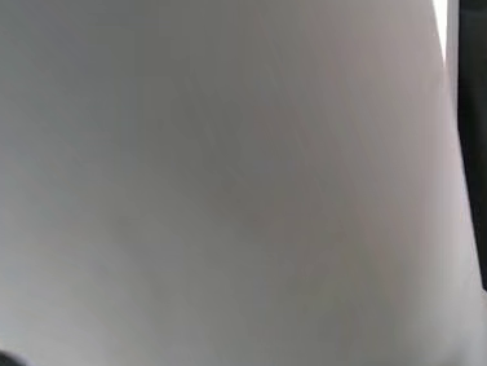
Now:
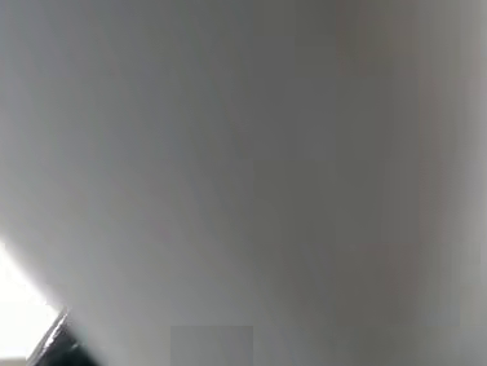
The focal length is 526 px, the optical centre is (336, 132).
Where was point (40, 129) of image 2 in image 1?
out of view
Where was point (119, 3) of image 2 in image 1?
out of view
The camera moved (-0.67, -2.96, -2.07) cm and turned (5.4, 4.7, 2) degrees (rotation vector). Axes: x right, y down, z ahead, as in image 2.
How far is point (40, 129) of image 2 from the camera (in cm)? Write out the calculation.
In image 1: out of view, so can't triangulate
Depth by eye: about 6.9 cm
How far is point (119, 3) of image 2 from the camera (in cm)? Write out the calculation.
In image 1: out of view, so can't triangulate
Depth by eye: about 6.3 cm
